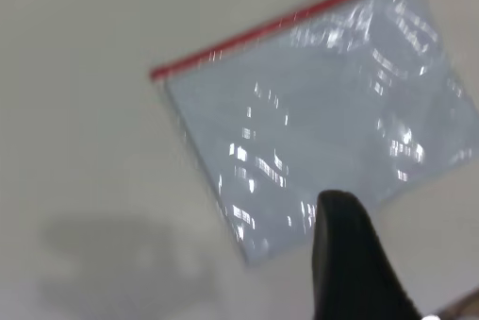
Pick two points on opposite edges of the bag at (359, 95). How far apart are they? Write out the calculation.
Real size ≈ 27.6 cm
Edge pixels: (201, 168), (446, 56)
Apparent size = √((446 − 201)² + (168 − 56)²) = 269 px
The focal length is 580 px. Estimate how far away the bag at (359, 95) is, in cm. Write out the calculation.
Distance = focal length × real size / apparent size = 580 × 27.6 / 269 = 59.5 cm
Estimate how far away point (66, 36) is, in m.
0.541
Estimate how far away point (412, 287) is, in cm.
54.1
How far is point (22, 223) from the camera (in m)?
0.507
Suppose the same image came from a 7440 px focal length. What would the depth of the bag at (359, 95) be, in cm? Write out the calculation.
Distance = focal length × real size / apparent size = 7440 × 27.6 / 269 = 763.4 cm
